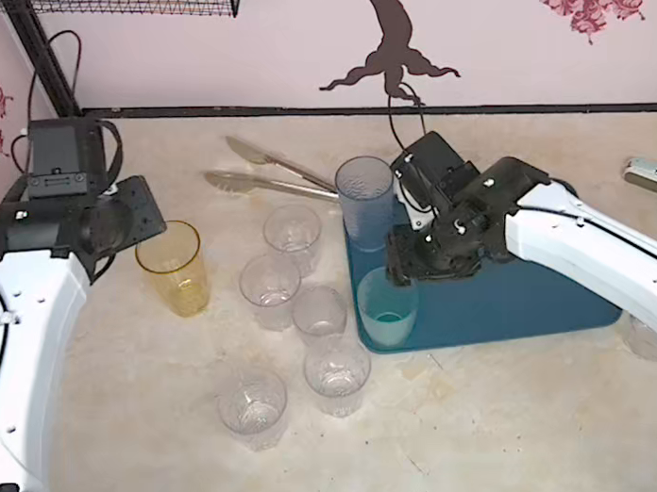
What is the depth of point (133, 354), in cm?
94.8
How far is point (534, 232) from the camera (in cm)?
59.4
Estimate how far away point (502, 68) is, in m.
1.240
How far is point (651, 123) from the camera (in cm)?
122.8
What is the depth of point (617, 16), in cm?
115.9
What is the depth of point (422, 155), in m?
0.692
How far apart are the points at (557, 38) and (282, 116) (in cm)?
50.2
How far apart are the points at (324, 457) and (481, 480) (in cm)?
19.7
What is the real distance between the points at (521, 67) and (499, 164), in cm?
62.8
